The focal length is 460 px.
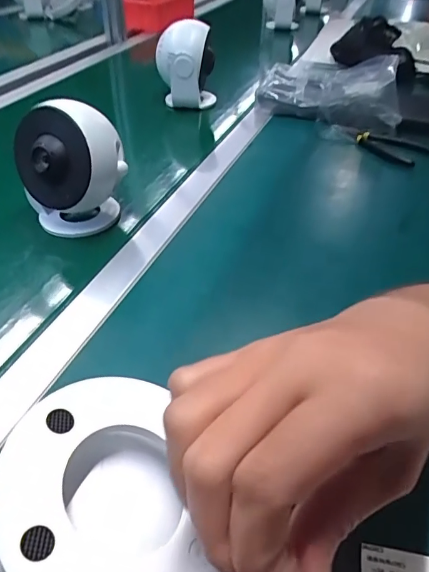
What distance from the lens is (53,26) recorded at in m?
1.378

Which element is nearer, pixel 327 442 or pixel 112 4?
pixel 327 442

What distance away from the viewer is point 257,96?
792mm

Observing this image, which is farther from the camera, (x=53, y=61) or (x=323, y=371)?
(x=53, y=61)

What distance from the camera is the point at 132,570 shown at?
6.01 inches

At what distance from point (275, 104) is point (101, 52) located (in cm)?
63.2

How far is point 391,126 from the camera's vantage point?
732 millimetres

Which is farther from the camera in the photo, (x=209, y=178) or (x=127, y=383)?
(x=209, y=178)

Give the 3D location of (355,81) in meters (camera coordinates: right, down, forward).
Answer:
(0.238, -0.344, 0.773)

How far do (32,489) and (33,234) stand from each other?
416mm

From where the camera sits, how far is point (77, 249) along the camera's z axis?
21.48 inches

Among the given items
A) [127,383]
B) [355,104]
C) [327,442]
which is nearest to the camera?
[327,442]

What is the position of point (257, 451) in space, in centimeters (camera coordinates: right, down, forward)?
(1.1, 4.4, 12.1)

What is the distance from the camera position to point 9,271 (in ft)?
1.527

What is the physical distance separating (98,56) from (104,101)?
134 mm

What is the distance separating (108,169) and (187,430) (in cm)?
39.8

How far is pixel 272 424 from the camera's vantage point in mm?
125

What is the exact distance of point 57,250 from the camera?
21.19 inches

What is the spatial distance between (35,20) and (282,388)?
1.588 m

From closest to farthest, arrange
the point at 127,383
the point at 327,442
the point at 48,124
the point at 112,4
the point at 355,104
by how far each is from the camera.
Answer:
the point at 327,442, the point at 127,383, the point at 48,124, the point at 355,104, the point at 112,4

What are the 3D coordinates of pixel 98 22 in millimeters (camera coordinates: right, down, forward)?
(-307, -697, 1212)

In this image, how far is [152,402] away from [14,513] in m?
0.068

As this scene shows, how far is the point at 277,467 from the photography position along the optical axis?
0.381ft
